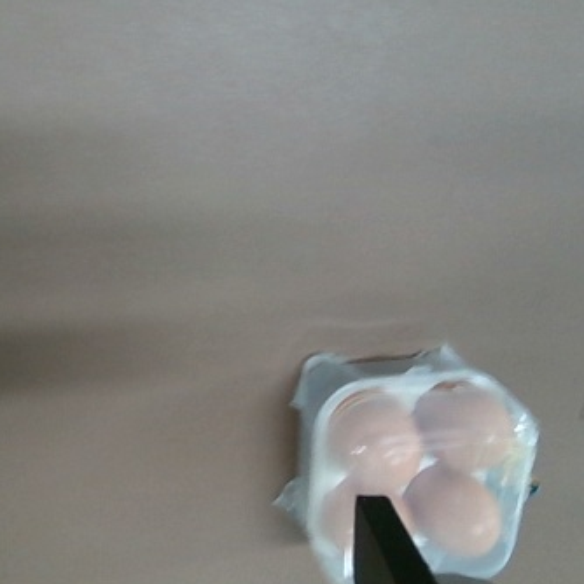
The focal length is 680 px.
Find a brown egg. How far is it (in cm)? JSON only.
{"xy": [373, 432], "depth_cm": 31.1}
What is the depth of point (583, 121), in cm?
35.6
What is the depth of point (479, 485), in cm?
33.7
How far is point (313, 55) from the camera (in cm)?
31.6
